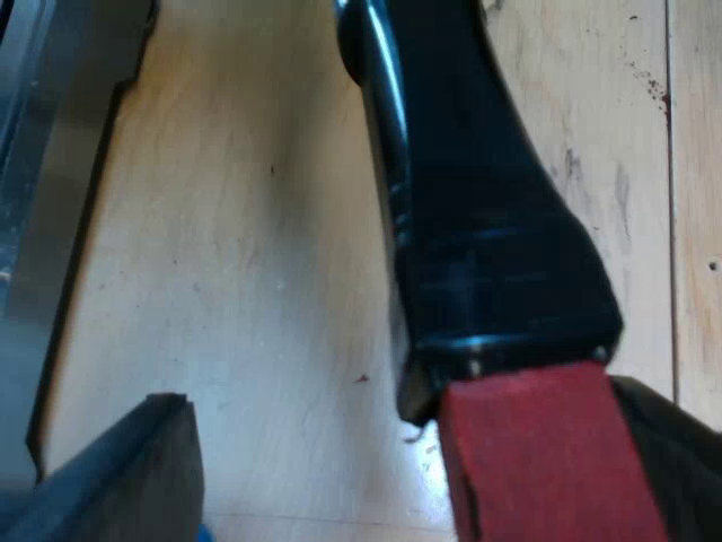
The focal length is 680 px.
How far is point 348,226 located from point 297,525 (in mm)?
125

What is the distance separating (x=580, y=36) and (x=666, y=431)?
288 millimetres

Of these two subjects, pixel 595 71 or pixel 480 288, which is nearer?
pixel 480 288

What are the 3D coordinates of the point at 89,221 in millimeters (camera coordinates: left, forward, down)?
(123, 301, -29)

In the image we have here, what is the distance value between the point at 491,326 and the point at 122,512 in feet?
0.16

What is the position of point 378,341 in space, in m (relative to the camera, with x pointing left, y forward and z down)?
(-0.003, 0.282, 0.022)

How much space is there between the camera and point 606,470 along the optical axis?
0.08 meters

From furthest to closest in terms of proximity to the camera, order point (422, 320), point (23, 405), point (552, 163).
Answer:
point (552, 163), point (23, 405), point (422, 320)

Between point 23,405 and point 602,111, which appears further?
point 602,111

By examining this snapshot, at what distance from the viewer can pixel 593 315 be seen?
0.285 ft

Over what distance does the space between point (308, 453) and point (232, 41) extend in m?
0.20

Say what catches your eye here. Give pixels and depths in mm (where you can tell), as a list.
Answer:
- machine (46, 191): 254 mm
- wooden table (247, 259): 295 mm
- dark handle (474, 202)

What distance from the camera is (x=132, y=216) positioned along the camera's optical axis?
30.3 cm

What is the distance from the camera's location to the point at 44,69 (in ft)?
0.86

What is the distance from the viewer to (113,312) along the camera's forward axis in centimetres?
28.8

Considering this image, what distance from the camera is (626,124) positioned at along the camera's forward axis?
0.32 m

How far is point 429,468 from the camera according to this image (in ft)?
0.87

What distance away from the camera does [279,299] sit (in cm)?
28.8
